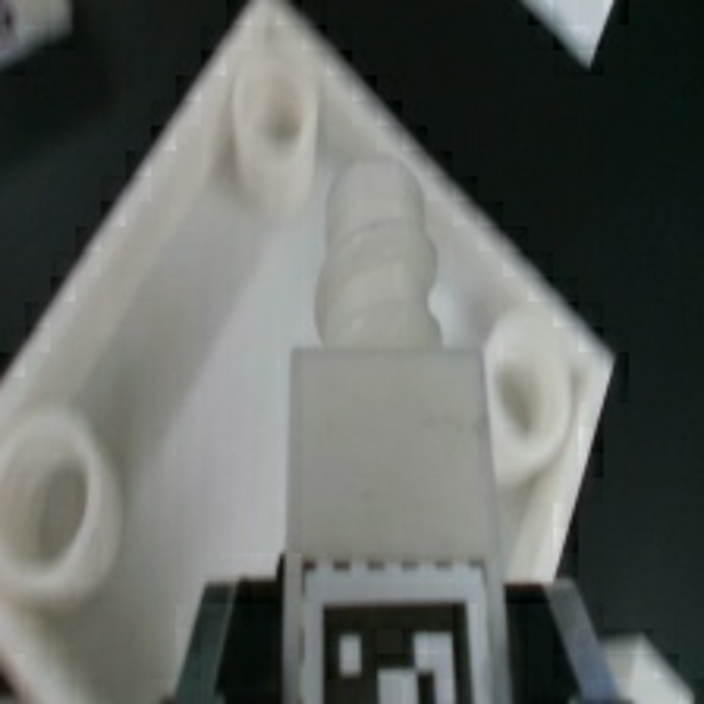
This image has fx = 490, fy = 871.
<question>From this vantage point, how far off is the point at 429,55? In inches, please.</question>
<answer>10.0</answer>
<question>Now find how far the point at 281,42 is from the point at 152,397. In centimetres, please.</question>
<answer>10.0</answer>
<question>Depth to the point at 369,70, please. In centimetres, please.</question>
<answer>24.5</answer>
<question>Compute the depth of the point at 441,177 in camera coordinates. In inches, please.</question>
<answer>9.3</answer>
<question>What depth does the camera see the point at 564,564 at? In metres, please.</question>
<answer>0.201</answer>
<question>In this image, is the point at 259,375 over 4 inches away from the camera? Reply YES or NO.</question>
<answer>YES.</answer>
